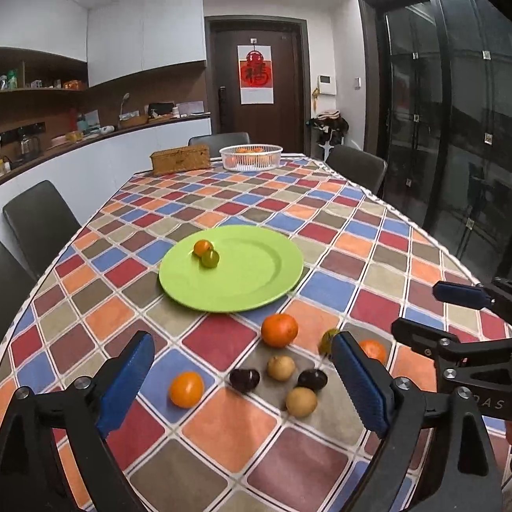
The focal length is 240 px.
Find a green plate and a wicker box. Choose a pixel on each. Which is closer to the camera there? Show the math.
Green plate: at (245, 292), depth ≈ 32.7 cm
Wicker box: at (180, 158), depth ≈ 92.1 cm
Compare the depths: 32.7 < 92.1
Answer: green plate
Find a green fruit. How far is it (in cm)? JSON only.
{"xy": [210, 259], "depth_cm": 36.8}
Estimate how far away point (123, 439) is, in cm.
16.9
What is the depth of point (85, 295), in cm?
34.4
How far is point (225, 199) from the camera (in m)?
0.634
